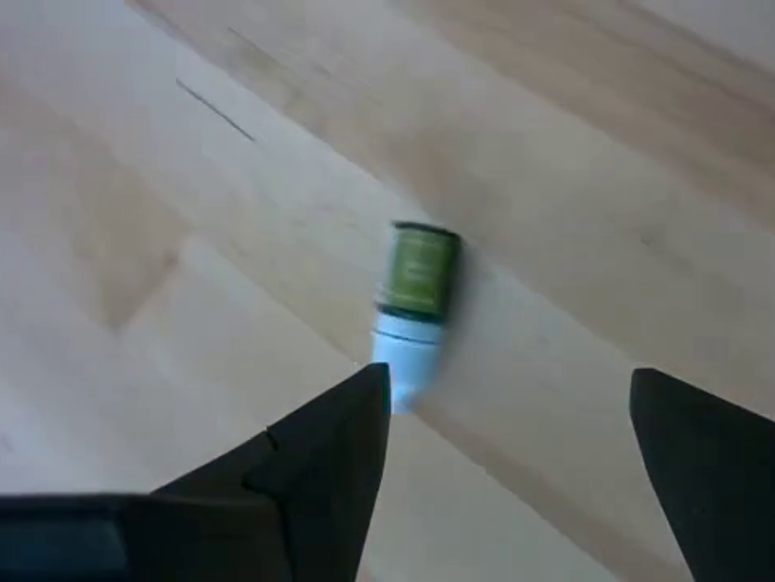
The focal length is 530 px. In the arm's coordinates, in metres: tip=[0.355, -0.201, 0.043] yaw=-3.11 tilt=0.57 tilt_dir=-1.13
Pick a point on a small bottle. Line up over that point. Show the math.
Small bottle: at (415, 291)
Where the gripper would land: (532, 386)
Error right in the image: about -0.025 m
Error up in the image: about 0.023 m
Image right, in the arm's axes = (cos(yaw), sin(yaw)) = (cos(-3.11), sin(-3.11)) = (-1.000, -0.032)
Image up, in the arm's axes = (-sin(yaw), cos(yaw)) = (0.032, -1.000)
Move = error right * image right + error up * image up = -0.025 * (-1.000, -0.032) + 0.023 * (0.032, -1.000) = (0.026, -0.022) m
Target = tip + move = (0.355, -0.201) + (0.026, -0.022) = (0.381, -0.223) m
Distance to move = sqrt(0.026^2 + (-0.022)^2) = 0.034 m
Lined up to begin with (within 0.02 m)? 0.034 >= 0.02, so no
